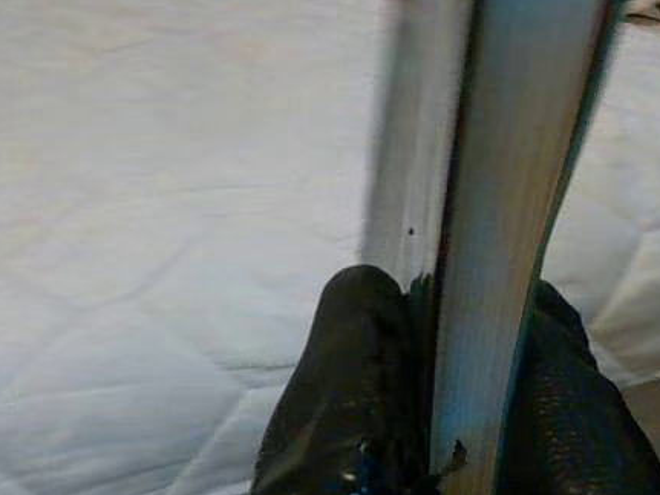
Comparing the spot at pixel (x=111, y=63) and the spot at pixel (x=173, y=253), the smaller distance from the camera belongs to the spot at pixel (x=173, y=253).
The camera sees the spot at pixel (x=137, y=314) at a depth of 39.3 centimetres.
Between the spot at pixel (x=659, y=13) and the spot at pixel (x=187, y=273), the object deeper in the scene is the spot at pixel (x=659, y=13).
The spot at pixel (x=43, y=164) has a depth from the camera of 53.0 centimetres.
